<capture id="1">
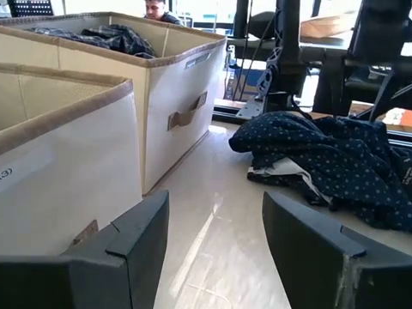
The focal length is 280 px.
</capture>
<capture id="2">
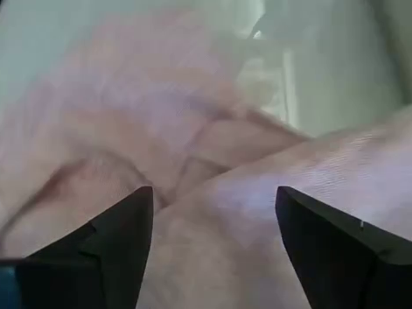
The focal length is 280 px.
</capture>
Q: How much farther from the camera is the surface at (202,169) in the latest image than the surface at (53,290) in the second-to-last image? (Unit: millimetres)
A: 187 millimeters
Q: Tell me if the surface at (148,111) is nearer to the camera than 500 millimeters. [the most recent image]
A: yes
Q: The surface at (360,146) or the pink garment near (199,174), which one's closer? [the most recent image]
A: the surface at (360,146)
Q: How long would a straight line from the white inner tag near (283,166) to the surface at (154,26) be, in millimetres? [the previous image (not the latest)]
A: 423 millimeters
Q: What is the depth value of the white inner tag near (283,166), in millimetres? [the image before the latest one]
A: 453 millimeters
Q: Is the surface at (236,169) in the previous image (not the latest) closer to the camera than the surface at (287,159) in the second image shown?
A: no
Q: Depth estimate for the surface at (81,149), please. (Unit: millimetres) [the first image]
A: 186 millimeters
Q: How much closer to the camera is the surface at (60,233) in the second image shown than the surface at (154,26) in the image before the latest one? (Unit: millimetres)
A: 417 millimeters
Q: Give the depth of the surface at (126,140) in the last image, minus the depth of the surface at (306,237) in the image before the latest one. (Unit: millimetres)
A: 161 millimeters
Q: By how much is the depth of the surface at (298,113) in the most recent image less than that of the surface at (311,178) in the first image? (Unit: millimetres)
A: 158 millimeters
